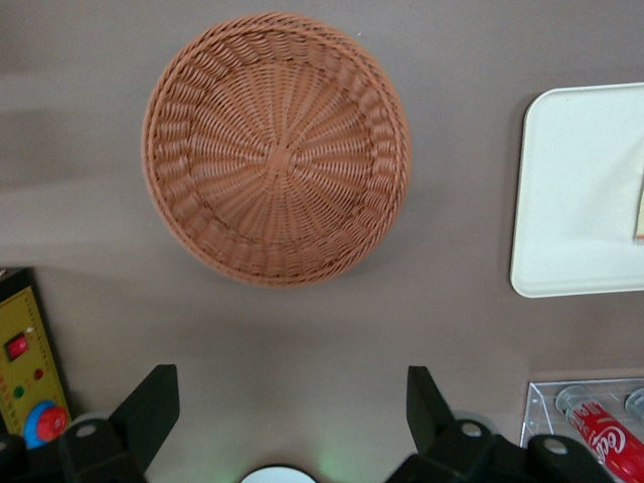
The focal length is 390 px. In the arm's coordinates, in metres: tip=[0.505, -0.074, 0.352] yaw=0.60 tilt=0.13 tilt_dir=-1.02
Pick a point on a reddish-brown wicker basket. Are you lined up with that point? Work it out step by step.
Reddish-brown wicker basket: pixel (278, 146)
Going straight down, the gripper lands at: (314, 209)
Error right in the picture ≈ -0.041 m
Error up in the picture ≈ 0.076 m
Picture right, in the arm's axes = (cos(yaw), sin(yaw)) = (cos(0.60), sin(0.60)) = (0.825, 0.565)
Picture up, in the arm's axes = (-sin(yaw), cos(yaw)) = (-0.565, 0.825)
Move = error right × picture right + error up × picture up = -0.041 × (0.825, 0.565) + 0.076 × (-0.565, 0.825) = (-0.077, 0.040) m
Goal = tip + move = (0.505, -0.074) + (-0.077, 0.040) = (0.428, -0.034) m
Length of the move = √((-0.077)² + 0.040²) = 0.087 m
Lined up (within 0.02 m)? 0.087 ≥ 0.02, so no
